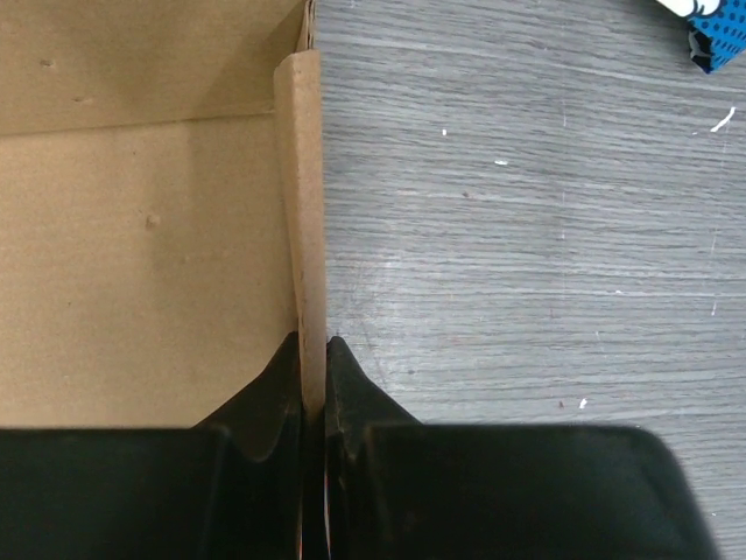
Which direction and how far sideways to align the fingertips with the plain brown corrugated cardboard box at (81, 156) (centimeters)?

left 6.2

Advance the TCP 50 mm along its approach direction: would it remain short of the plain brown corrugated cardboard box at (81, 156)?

No

